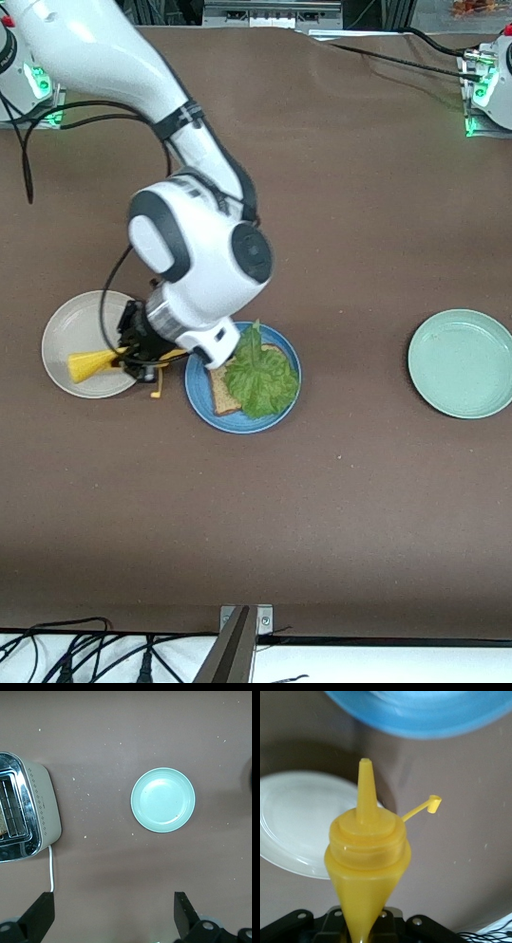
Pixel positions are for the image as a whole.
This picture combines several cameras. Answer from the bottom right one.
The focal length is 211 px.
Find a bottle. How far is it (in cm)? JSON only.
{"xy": [365, 854], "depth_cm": 9.1}
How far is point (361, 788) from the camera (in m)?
0.104
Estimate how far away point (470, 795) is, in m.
0.249
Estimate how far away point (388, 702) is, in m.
0.166
